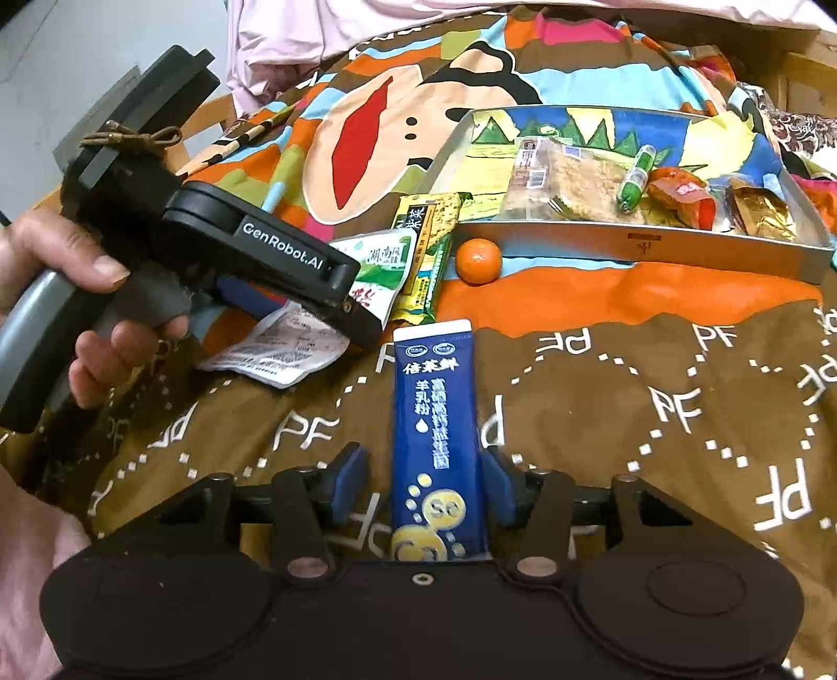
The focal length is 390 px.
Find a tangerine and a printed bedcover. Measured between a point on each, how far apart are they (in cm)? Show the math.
Tangerine: pixel (478, 259), depth ≈ 26.3 cm
Printed bedcover: pixel (628, 417), depth ≈ 15.6 cm
Difference across the image ≈ 10.9 cm
Depth difference = 26.3 - 15.6 = 10.7 cm
Distance = √(difference across the image² + depth difference²) = √(10.9² + 10.7²) = 15.3 cm
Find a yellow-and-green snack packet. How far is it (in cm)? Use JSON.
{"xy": [426, 245], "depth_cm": 25.6}
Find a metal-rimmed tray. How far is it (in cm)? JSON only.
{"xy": [628, 241], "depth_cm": 23.0}
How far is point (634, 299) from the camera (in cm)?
22.0
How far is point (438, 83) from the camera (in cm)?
42.2
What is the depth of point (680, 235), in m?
0.207
